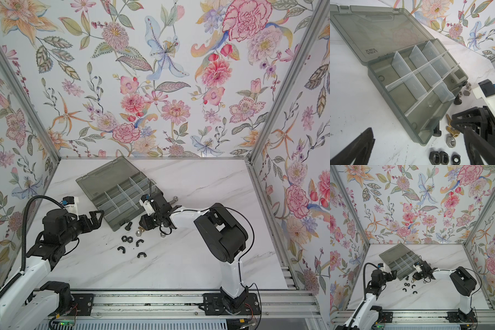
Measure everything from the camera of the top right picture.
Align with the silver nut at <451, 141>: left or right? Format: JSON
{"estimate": "right"}
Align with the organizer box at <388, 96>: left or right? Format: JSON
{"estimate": "left"}
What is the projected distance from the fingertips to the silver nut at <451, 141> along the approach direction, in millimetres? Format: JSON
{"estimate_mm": 95}
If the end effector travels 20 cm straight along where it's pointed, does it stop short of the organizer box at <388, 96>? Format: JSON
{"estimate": false}
